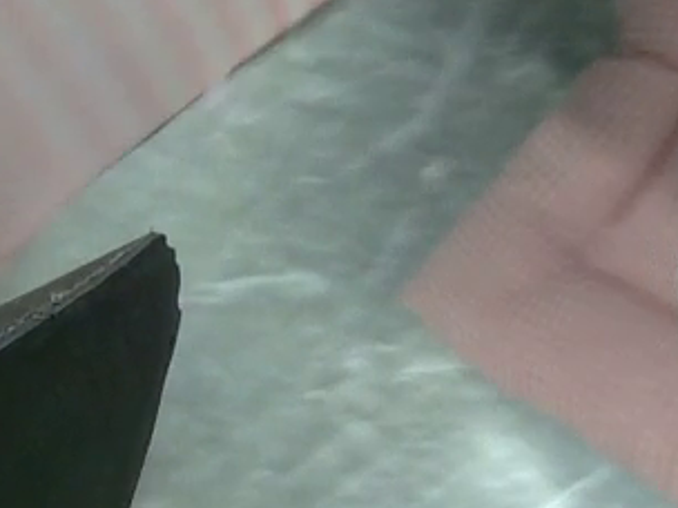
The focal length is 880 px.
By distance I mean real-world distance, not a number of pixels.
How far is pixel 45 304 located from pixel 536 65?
453mm

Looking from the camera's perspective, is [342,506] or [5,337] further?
[342,506]

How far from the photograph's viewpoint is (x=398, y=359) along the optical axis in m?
0.55

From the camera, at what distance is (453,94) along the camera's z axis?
1.849ft

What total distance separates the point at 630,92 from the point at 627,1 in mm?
55

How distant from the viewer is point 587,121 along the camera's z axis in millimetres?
436

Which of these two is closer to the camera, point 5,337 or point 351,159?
point 5,337

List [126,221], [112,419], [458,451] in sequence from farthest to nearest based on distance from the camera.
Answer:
[126,221], [458,451], [112,419]

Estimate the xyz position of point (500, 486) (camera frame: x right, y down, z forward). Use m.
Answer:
(0.088, 0.125, 0.484)

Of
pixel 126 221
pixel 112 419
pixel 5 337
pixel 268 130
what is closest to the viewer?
pixel 5 337

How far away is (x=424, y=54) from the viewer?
0.59m

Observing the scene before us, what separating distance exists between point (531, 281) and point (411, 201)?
0.14m

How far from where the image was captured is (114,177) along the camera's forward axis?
2.644ft

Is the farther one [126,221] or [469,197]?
[126,221]

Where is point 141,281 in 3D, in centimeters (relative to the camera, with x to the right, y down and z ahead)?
(-2.9, 0.4, 13.8)

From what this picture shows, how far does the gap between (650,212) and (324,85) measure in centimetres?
30.7

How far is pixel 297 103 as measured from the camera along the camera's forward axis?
0.67 meters

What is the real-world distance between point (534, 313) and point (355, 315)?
167mm

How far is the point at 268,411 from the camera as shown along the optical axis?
61.4 centimetres

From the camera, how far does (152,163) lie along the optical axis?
77.3 centimetres

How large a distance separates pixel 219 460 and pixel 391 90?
0.28 meters

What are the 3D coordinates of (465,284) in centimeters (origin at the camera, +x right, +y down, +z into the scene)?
(6.8, 1.6, 46.8)

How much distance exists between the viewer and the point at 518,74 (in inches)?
20.96
